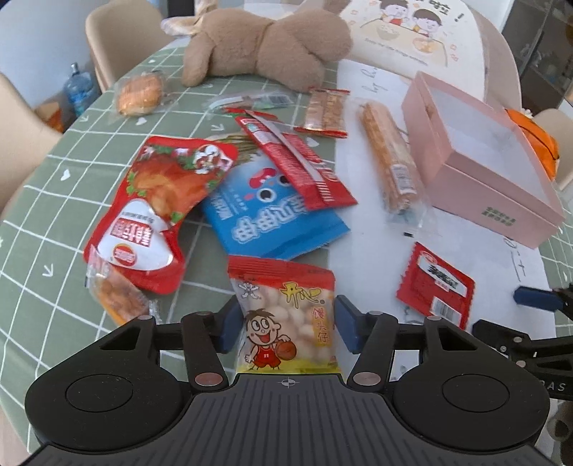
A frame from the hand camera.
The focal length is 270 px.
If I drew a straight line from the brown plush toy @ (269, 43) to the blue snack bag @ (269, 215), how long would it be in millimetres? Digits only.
245
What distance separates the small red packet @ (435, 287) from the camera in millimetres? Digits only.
193
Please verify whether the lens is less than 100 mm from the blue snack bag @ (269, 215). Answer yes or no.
no
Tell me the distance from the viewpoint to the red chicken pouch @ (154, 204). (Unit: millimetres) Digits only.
176
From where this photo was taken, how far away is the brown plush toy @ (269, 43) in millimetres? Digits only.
277
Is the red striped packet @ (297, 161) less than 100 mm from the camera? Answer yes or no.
no
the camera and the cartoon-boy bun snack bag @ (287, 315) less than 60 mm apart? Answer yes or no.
no
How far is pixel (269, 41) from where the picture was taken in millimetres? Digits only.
276
